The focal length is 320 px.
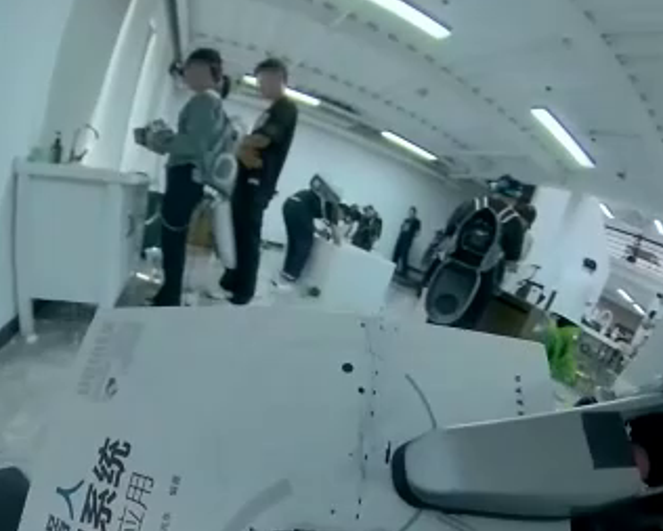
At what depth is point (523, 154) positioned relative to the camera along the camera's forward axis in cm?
454.5

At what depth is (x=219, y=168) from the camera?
5.608 ft

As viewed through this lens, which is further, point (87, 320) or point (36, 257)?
point (87, 320)

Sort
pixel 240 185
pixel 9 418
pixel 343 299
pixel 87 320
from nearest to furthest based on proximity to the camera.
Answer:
pixel 9 418 < pixel 87 320 < pixel 240 185 < pixel 343 299

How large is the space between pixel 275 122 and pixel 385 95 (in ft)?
9.78

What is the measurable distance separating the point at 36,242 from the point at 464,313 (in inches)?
105.16

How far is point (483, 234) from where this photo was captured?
238.7cm

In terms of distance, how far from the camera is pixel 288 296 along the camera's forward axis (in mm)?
2998

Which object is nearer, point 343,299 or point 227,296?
point 227,296

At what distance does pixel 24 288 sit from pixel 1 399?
556 millimetres

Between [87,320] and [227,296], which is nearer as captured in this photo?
[87,320]

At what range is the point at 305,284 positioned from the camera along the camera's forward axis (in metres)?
3.49

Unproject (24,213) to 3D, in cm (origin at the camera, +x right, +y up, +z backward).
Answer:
(-121.9, 31.7, -102.3)

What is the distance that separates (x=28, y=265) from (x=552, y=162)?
569.5 cm

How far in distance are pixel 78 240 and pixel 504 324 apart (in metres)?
2.79

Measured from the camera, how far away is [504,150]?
184.39 inches

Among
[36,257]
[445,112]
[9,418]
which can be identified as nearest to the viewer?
[9,418]

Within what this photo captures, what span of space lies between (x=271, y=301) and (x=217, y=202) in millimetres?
1168

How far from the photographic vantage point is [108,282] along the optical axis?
1294 millimetres

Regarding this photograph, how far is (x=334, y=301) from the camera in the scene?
341.4 cm

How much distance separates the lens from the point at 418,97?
4264 millimetres

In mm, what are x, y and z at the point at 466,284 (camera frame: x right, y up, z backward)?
(1016, -106, -2389)

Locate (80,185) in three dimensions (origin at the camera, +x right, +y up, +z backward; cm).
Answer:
(-102.0, 40.7, -116.6)
